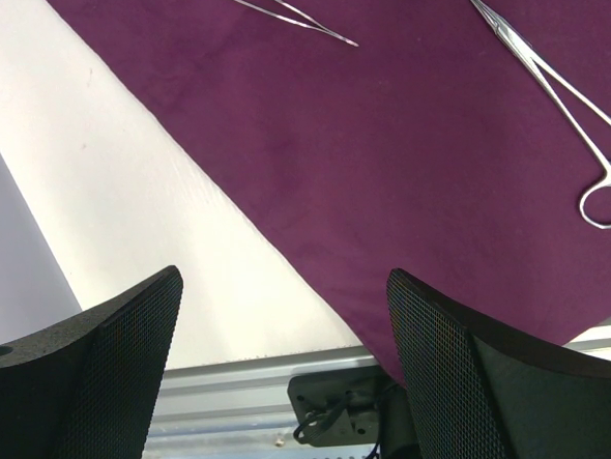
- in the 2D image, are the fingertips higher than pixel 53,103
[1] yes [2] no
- 2
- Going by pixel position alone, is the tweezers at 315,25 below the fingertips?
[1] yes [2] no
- 2
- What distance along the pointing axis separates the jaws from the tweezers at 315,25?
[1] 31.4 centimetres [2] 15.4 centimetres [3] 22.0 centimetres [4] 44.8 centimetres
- 2
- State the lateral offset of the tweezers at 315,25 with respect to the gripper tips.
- right by 1.7 centimetres
